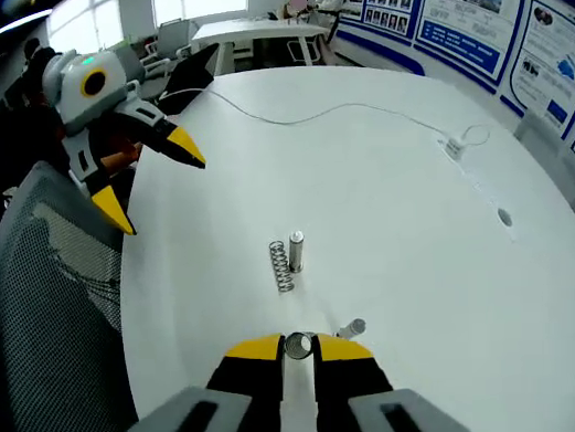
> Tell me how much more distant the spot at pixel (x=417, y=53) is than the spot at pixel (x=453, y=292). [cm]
165.3 cm
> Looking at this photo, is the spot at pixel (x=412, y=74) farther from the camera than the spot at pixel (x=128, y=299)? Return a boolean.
true
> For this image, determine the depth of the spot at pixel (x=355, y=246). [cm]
25.1 cm
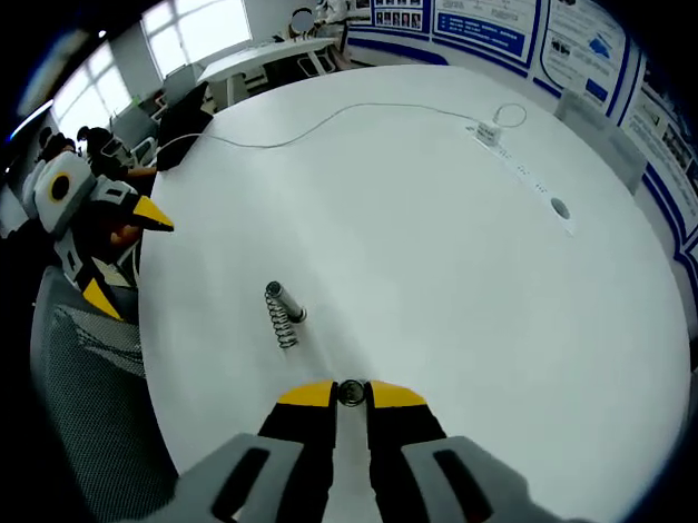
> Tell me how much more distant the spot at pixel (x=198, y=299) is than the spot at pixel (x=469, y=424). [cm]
7.3 cm
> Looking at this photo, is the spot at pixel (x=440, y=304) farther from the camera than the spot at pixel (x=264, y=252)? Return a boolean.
false
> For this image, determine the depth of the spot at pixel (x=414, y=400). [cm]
7.9 cm
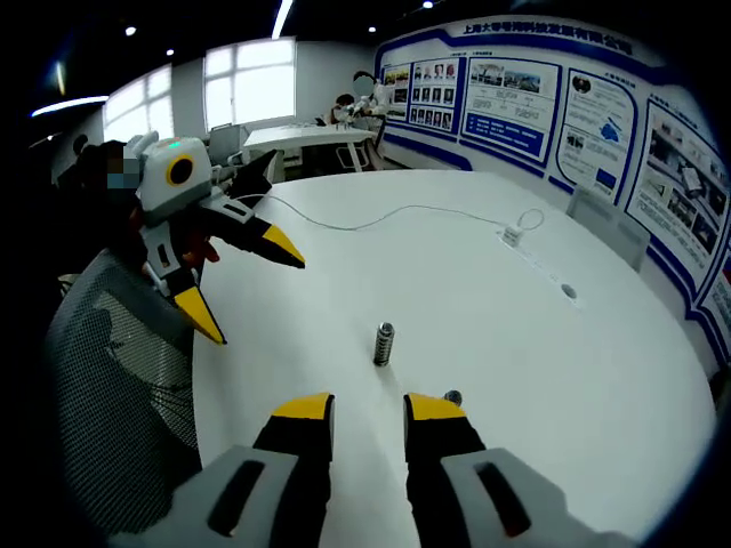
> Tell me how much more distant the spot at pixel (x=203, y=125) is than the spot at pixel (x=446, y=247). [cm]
222.7 cm
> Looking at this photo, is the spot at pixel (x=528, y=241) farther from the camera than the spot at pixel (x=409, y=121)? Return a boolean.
false
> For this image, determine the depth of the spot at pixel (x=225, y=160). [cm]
198.9 cm
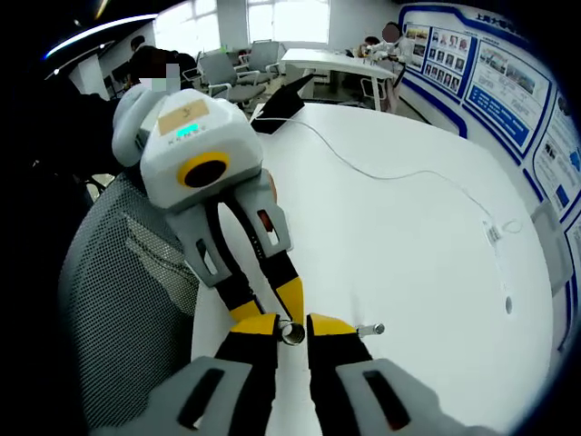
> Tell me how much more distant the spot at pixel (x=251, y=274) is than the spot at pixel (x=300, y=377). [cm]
7.2 cm
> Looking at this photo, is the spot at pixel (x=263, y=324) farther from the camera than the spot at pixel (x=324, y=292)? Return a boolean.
false
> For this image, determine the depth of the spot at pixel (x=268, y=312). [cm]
21.2 cm
